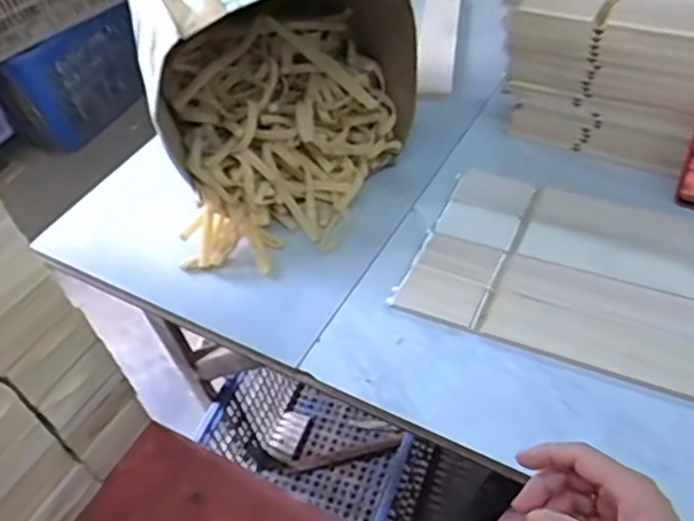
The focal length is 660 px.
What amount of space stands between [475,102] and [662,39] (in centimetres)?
26.0

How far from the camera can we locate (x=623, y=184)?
781 mm

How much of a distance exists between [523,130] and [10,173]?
1.815 metres

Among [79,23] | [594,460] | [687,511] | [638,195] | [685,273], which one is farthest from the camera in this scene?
[79,23]

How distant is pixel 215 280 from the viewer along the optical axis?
2.480 feet

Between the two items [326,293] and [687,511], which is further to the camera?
[326,293]

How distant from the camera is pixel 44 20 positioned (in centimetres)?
187.3

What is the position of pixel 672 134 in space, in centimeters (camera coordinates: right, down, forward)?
(37.3, -14.4, 73.6)

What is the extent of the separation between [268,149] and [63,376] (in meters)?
0.345

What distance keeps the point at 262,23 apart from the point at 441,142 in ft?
0.886

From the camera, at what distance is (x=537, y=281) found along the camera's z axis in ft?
2.249

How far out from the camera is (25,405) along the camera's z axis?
73.1cm

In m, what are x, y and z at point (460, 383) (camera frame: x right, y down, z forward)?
(0.110, 0.119, 0.633)

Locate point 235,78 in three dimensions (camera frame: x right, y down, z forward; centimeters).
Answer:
(-13.3, -21.8, 80.5)

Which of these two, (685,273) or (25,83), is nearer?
(685,273)

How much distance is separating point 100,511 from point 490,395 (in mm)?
544

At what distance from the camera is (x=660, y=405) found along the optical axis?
0.589 meters

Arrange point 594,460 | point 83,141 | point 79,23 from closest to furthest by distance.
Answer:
point 594,460
point 79,23
point 83,141

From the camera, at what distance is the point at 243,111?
772 mm

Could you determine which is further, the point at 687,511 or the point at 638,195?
the point at 638,195

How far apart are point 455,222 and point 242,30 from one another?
0.345m

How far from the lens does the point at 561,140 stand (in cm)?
82.5

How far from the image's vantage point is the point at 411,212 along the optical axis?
2.620 ft
